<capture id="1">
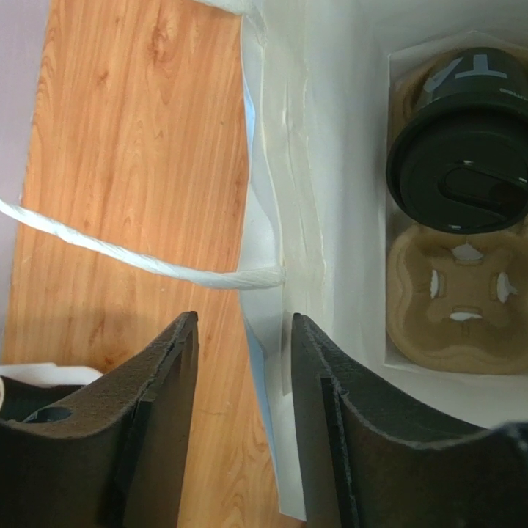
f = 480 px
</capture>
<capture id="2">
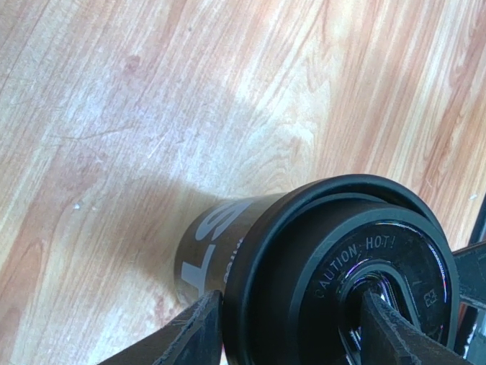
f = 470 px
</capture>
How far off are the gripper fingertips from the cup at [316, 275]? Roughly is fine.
Roughly 2 cm.
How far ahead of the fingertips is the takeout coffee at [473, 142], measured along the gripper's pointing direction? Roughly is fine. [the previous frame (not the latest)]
Roughly 12 cm.
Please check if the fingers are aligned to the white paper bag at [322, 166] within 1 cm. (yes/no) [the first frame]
No.
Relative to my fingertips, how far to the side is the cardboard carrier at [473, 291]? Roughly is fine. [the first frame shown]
17 cm right.
